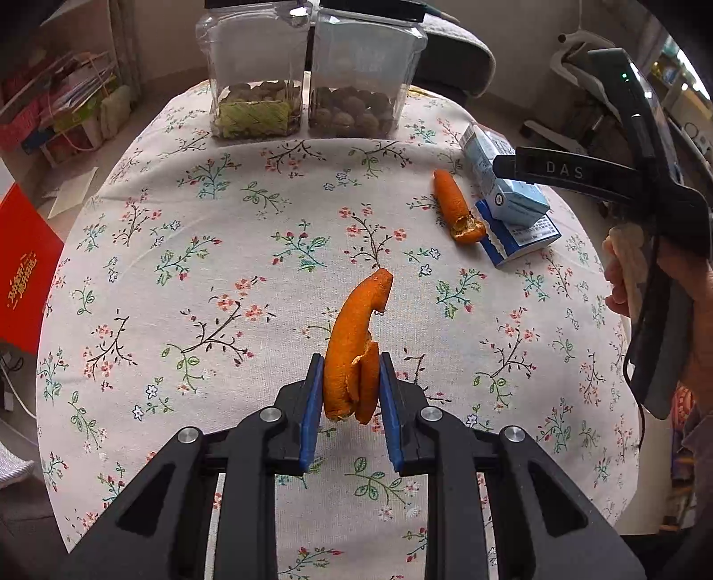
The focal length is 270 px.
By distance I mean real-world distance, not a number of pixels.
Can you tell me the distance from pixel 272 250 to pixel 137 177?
17.2 cm

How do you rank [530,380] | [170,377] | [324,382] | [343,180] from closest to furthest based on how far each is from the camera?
[324,382]
[170,377]
[530,380]
[343,180]

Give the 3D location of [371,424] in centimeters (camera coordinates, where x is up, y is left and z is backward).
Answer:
(-7.3, -1.2, -14.4)

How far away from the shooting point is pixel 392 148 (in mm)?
231

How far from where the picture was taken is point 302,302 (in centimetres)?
16.8

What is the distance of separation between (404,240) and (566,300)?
0.581ft

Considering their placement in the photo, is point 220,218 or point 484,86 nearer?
point 220,218

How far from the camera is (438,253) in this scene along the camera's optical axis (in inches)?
7.90

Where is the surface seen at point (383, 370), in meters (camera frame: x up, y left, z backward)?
(-0.030, -0.013, -0.106)

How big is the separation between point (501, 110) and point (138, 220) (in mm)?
1523

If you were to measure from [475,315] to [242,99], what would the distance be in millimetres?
271

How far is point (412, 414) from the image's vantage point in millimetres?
78

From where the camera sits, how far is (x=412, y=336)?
6.70 inches

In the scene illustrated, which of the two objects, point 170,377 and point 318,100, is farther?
point 318,100

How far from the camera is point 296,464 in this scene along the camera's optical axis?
0.063 m

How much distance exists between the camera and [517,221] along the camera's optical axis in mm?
202

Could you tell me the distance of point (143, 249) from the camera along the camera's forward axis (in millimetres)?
164

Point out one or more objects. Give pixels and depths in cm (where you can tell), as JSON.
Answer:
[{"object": "flat blue-and-white box", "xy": [519, 237], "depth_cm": 20.3}, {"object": "long orange peel", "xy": [354, 344], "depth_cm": 10.8}, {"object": "light blue milk carton", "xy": [504, 181]}]
